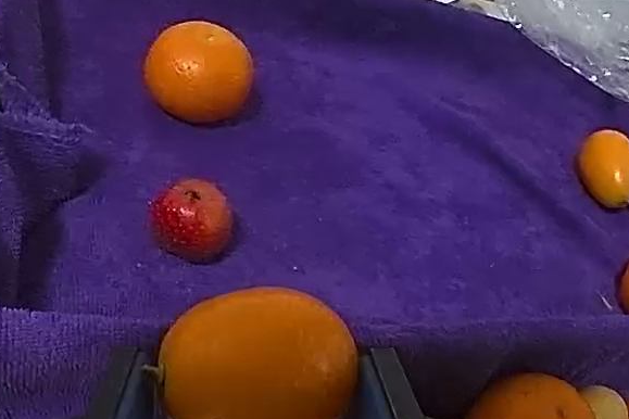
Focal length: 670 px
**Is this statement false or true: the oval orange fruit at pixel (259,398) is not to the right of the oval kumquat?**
true

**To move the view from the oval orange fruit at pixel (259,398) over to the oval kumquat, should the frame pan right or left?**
right

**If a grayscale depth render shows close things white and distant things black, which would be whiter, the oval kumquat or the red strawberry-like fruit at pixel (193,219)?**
the red strawberry-like fruit

